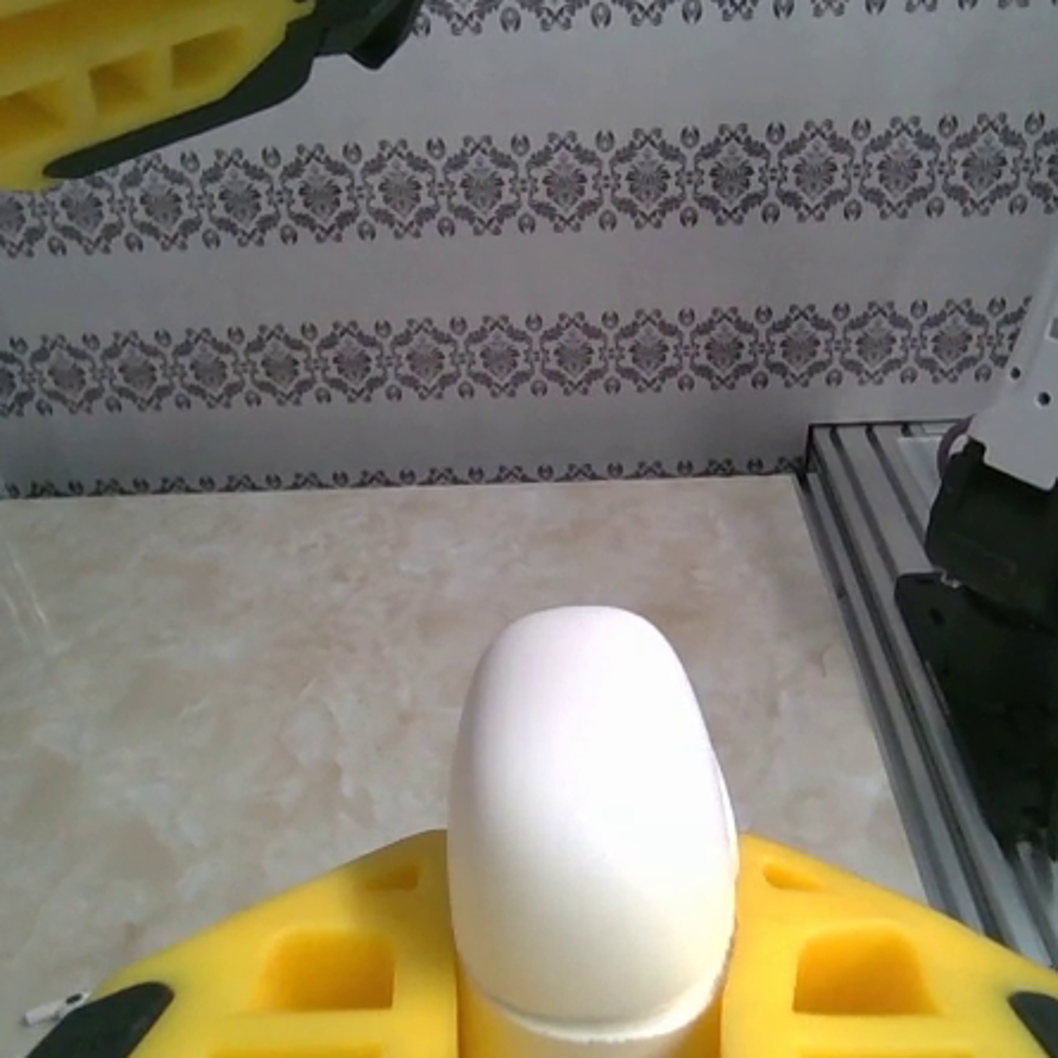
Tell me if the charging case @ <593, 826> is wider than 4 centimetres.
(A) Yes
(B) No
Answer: B
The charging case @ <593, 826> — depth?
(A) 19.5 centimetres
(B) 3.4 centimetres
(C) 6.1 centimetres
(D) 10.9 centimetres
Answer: C
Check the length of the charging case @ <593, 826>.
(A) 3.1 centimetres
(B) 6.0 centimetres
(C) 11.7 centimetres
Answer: A
